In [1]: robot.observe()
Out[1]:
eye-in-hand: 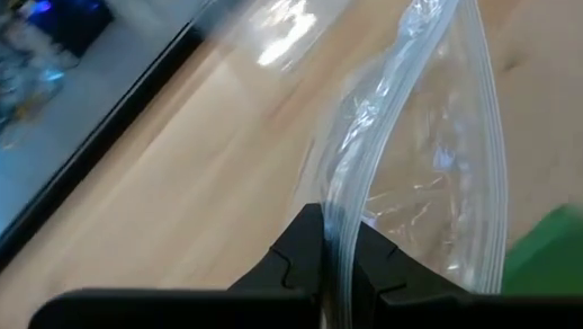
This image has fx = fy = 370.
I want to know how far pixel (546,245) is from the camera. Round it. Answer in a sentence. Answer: Pixel (546,245) sits 17 centimeters from the camera.
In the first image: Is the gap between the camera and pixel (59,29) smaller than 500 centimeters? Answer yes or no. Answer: Yes.
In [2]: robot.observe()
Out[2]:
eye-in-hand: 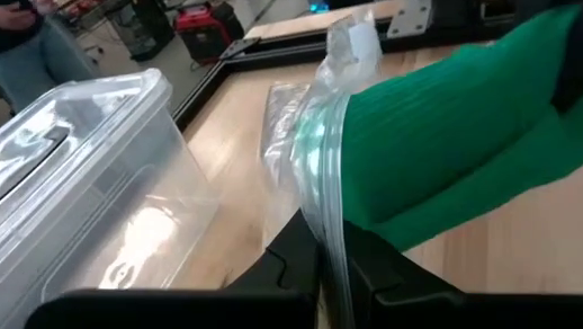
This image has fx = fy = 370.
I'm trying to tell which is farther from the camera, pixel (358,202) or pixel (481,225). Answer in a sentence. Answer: In terms of distance to the camera, between pixel (358,202) and pixel (481,225) the larger belongs to pixel (481,225).
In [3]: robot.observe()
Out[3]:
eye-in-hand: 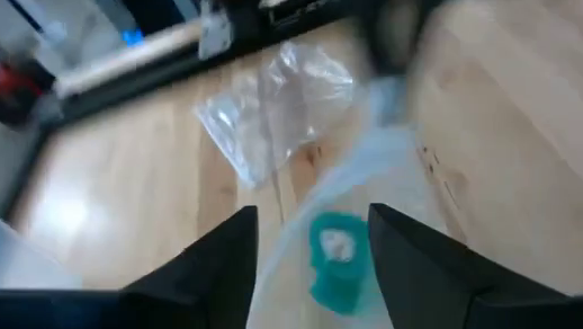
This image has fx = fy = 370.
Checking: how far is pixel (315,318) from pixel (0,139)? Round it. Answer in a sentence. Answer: The straight-line distance between pixel (315,318) and pixel (0,139) is 275 centimeters.
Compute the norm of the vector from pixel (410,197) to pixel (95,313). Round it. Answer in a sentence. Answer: Between pixel (410,197) and pixel (95,313), the distance is 28 centimeters.
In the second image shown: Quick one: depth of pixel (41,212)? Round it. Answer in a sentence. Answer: Looking through the camera, pixel (41,212) is about 23 centimeters away.
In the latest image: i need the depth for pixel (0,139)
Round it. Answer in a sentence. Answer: The estimated depth of pixel (0,139) from the camera is 225 centimeters.
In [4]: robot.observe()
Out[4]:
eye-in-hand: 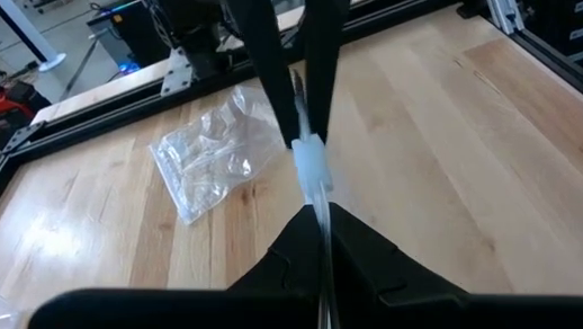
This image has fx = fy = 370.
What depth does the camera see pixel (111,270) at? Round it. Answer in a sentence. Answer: Pixel (111,270) sits 37 centimeters from the camera.
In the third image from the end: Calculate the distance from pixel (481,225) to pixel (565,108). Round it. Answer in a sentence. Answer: Measured point to point, pixel (481,225) and pixel (565,108) are 20 centimeters apart.
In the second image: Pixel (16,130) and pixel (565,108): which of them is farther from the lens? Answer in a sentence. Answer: Comparing pixel (565,108) and pixel (16,130), the more distant object is pixel (16,130).
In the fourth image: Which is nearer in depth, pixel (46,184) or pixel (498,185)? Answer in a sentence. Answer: In the depth comparison of pixel (46,184) and pixel (498,185), the closer one is pixel (498,185).
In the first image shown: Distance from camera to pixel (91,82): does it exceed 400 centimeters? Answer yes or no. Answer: No.
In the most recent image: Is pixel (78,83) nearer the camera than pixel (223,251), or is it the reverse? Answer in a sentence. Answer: Of pixel (78,83) and pixel (223,251), the camera is closer to pixel (223,251).
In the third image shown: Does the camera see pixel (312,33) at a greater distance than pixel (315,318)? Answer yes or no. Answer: Yes.
